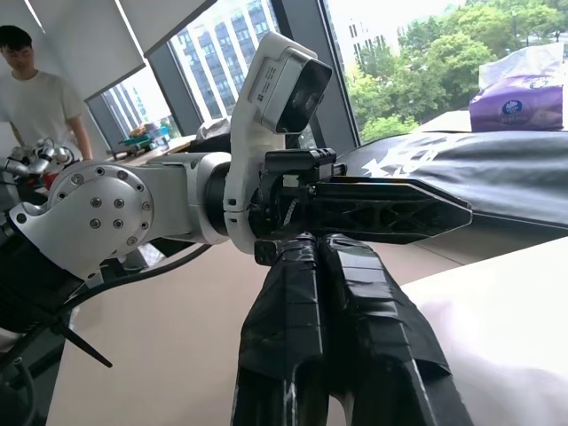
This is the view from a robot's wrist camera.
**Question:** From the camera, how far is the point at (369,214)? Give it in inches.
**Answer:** 5.9 inches

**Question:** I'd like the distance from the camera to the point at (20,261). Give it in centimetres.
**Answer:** 17.3 centimetres

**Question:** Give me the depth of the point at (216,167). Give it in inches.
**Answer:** 8.2 inches

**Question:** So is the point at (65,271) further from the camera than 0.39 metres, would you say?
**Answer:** no

